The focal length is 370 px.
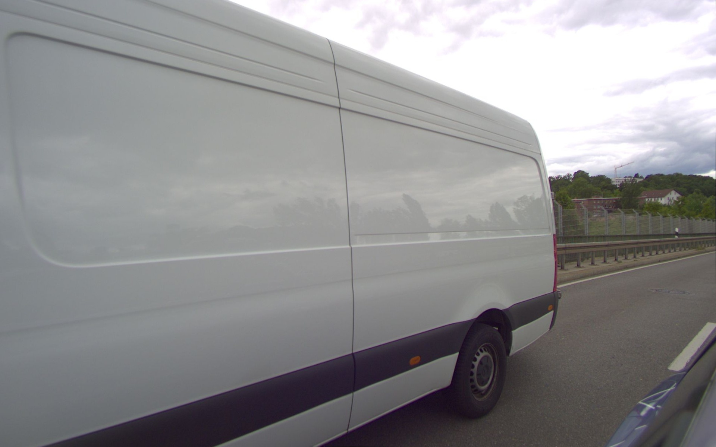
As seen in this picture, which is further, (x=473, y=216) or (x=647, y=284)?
(x=647, y=284)

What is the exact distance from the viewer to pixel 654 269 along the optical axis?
1266 centimetres

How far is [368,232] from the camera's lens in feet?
7.18

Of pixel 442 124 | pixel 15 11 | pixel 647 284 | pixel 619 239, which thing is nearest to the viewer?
pixel 15 11

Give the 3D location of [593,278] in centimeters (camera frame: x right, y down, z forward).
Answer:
(687, 162, 1058)

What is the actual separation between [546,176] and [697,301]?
6.20 m

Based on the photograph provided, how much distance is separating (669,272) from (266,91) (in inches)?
595

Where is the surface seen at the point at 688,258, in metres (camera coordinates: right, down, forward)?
(16.05, 1.81, 17.71)

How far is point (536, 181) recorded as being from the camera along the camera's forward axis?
3678mm

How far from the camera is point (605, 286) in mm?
9156

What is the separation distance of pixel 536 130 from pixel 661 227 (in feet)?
82.5

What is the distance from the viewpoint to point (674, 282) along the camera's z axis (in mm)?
9731

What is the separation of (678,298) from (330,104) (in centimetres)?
907

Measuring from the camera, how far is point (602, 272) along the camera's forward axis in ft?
38.6

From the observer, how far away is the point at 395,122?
2.47 m

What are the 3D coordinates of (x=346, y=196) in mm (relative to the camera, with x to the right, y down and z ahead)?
(-39, -119, 2027)

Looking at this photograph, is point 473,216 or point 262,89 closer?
point 262,89

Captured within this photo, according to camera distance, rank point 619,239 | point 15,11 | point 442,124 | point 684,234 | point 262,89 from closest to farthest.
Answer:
point 15,11 < point 262,89 < point 442,124 < point 619,239 < point 684,234

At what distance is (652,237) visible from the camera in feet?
57.8

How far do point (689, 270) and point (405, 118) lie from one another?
588 inches

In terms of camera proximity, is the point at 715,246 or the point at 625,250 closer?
the point at 625,250

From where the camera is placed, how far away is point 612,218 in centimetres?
1724

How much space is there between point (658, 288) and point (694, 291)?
70 centimetres
